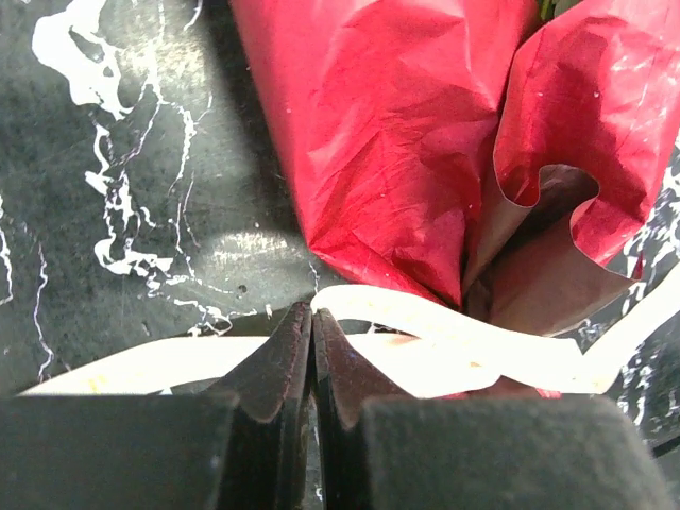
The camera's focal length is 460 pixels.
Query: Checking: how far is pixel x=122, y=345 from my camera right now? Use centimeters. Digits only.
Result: 19.9
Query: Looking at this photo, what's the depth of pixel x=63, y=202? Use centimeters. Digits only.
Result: 17.3
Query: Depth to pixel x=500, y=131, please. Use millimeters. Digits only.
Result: 173
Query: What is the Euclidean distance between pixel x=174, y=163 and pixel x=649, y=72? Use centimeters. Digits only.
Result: 18.4
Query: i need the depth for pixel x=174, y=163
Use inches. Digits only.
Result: 7.3
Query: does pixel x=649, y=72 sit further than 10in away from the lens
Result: no
